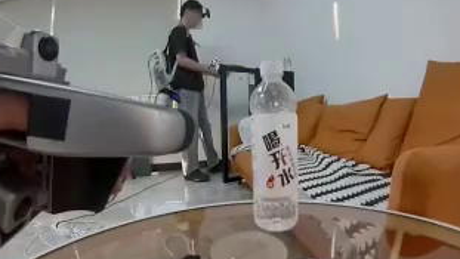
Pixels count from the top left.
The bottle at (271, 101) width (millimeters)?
58 mm
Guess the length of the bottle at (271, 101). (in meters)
0.236 m
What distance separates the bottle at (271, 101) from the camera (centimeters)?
28.4 cm
